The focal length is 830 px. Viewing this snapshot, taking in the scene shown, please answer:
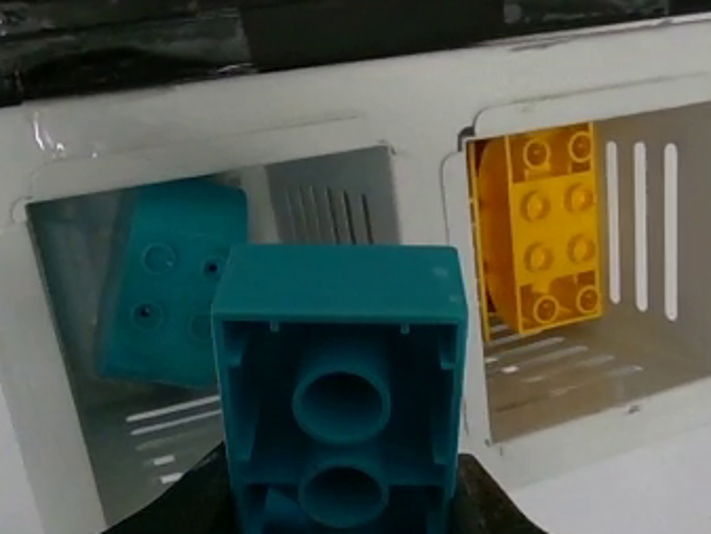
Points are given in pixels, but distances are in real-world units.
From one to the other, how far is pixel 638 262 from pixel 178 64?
14.9 cm

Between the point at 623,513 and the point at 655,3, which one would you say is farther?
the point at 623,513

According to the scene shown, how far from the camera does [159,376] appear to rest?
0.236m

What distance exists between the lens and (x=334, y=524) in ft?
0.377

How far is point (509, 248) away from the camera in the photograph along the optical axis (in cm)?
25.3

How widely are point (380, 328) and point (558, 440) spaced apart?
0.113 m

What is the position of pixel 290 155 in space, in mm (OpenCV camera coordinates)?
(-13, -22, 171)

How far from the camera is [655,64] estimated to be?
19.9 centimetres

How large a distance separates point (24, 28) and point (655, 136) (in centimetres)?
16.2

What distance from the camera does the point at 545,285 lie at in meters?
0.259

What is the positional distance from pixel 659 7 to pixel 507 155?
6.2cm

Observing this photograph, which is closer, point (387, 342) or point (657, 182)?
point (387, 342)

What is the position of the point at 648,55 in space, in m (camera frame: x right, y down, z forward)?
(0.069, -0.049, 0.198)

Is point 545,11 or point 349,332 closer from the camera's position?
point 349,332

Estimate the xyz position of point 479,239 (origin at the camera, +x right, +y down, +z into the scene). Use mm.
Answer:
(39, -8, 258)

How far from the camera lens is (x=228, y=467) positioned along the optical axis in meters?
0.116

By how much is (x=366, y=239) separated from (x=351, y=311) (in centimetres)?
9.7

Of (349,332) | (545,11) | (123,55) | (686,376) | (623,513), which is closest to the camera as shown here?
(349,332)

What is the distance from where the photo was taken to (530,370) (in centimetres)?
24.1

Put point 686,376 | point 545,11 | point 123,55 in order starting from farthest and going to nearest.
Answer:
point 686,376
point 545,11
point 123,55

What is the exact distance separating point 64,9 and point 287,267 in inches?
2.86

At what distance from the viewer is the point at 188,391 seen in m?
0.266

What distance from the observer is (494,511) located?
0.105m
